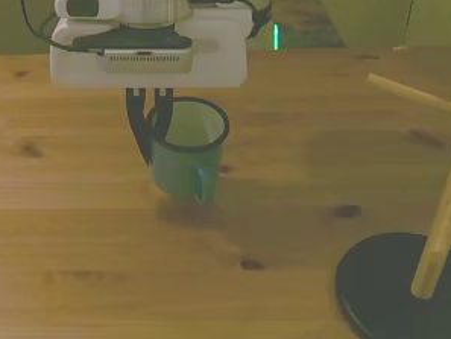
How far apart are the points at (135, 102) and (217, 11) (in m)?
0.128
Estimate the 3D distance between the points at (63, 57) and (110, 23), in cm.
6.3
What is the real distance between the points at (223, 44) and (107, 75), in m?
0.121
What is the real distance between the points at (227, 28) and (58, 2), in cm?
16.1
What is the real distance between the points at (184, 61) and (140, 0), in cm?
8.6
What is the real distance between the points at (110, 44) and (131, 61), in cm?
2.7
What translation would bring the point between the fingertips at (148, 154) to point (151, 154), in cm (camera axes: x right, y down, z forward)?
0.3, -0.1, -1.3
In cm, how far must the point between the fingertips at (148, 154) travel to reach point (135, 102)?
7.3
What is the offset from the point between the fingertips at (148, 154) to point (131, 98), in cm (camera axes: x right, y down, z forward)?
-1.7, -6.3, -4.5
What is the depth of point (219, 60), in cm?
58.8
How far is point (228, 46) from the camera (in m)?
0.581
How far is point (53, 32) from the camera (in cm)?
57.4
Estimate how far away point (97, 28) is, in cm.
56.6
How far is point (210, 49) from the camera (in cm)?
58.6
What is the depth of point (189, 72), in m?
0.595
